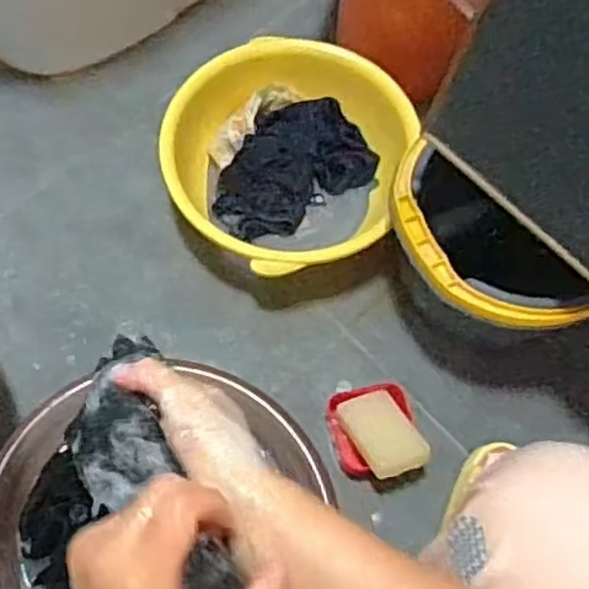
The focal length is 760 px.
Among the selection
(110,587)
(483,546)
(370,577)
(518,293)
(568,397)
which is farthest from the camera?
(568,397)

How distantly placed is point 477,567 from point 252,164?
2.149 ft

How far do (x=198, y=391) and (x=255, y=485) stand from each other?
5.9 centimetres

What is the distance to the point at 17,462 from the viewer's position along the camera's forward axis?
2.316ft

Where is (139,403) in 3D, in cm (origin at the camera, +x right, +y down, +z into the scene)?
(-8.5, 6.0, 40.7)

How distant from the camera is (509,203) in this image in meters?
0.708

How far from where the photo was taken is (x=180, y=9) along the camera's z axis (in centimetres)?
105.6

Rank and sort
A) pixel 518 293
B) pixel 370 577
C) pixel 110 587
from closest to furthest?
pixel 110 587
pixel 370 577
pixel 518 293

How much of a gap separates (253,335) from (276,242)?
120 mm

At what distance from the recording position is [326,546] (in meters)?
0.366

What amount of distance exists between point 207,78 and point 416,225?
1.003 ft

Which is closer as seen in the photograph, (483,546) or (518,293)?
(483,546)

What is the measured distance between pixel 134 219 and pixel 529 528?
0.684m

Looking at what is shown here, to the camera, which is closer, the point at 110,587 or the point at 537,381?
the point at 110,587

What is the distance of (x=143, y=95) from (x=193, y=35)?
11.2 cm

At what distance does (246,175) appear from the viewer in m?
0.958

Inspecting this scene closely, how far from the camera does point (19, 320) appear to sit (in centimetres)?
86.1

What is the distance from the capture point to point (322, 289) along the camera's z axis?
3.039ft

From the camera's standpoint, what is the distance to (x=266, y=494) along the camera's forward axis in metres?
0.373

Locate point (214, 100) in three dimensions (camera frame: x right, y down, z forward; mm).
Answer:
(-96, -229, 905)

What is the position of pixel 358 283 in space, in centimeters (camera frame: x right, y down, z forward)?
(7.3, -1.2, 93.1)

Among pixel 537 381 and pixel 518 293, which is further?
pixel 537 381

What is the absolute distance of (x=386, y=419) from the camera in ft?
2.622
